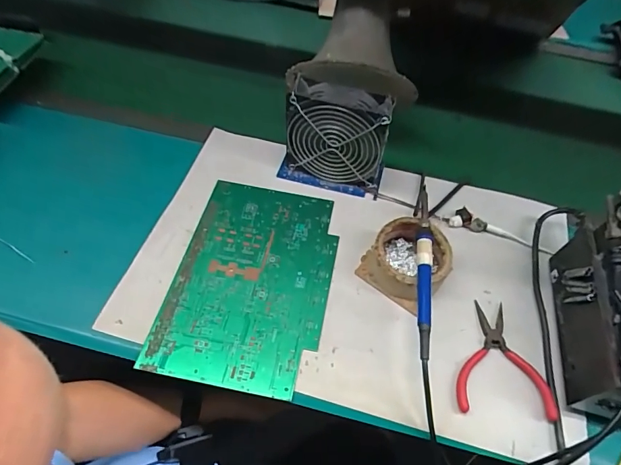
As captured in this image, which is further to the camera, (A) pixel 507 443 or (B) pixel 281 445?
(B) pixel 281 445

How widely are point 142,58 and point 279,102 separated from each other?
0.761 ft

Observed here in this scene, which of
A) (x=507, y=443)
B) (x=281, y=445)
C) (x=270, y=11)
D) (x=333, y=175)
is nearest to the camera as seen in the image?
(x=507, y=443)

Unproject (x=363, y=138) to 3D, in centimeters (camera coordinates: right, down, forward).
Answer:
(6.1, -10.7, 46.3)

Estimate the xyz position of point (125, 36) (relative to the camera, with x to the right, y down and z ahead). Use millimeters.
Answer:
(-311, -331, 701)

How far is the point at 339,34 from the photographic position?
0.487m

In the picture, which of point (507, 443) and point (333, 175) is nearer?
point (507, 443)

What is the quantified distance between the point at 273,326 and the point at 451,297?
8.00 inches

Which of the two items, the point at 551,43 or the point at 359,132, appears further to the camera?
the point at 551,43

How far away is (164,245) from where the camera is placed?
47.2 cm

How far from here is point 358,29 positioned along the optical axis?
48.7 centimetres

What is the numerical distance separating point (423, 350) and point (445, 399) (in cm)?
6.4

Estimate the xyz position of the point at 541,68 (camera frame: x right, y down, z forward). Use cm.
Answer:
(41.4, -29.3, 72.4)

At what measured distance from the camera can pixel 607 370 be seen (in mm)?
338

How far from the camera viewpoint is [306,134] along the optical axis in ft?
1.574

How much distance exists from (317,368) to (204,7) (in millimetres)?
671

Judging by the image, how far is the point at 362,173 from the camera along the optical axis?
1.669 feet

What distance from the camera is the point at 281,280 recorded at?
1.481 ft

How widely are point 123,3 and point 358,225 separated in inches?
22.62

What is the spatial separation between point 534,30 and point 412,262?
1.770 ft

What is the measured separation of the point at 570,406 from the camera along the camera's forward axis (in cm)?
37.2

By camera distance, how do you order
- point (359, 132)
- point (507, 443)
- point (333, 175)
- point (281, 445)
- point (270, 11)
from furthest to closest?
point (270, 11) → point (281, 445) → point (333, 175) → point (359, 132) → point (507, 443)

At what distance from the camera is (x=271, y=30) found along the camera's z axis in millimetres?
726
